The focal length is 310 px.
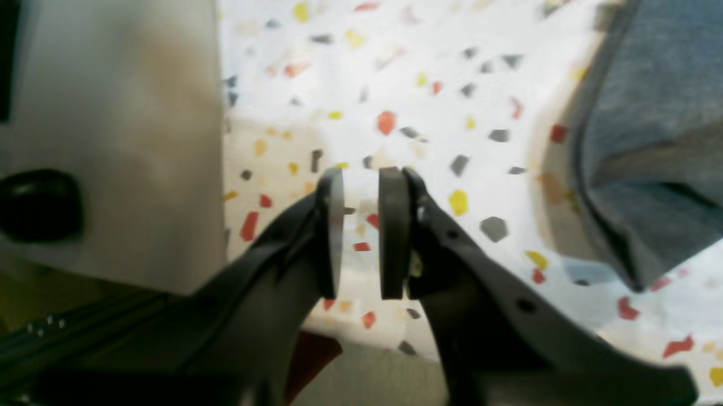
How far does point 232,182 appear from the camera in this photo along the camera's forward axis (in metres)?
0.203

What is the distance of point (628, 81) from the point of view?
0.442 ft

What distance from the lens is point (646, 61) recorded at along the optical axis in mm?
134

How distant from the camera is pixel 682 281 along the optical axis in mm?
142

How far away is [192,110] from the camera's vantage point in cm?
21.3

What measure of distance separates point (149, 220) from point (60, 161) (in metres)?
0.104

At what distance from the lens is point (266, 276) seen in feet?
0.235

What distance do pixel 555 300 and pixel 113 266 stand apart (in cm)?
32.4

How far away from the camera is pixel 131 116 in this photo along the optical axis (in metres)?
0.229

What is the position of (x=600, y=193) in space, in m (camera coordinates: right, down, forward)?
(0.105, -0.006, 0.138)

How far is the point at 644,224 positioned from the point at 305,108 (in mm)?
187

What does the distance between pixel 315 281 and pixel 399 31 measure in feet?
0.469

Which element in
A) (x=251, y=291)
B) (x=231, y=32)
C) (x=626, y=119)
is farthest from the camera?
(x=231, y=32)

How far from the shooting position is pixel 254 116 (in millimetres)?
196

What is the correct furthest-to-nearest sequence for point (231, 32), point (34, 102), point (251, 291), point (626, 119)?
point (34, 102), point (231, 32), point (626, 119), point (251, 291)

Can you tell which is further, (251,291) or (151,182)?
(151,182)

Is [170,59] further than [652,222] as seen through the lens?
Yes

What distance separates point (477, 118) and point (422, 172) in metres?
0.040

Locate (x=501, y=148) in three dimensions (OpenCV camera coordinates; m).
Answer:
(0.070, -0.030, 0.160)

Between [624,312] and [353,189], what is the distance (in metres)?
0.154

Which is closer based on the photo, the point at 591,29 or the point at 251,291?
the point at 251,291

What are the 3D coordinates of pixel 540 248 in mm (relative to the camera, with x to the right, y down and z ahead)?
(90, 22, 159)

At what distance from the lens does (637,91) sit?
0.135 metres
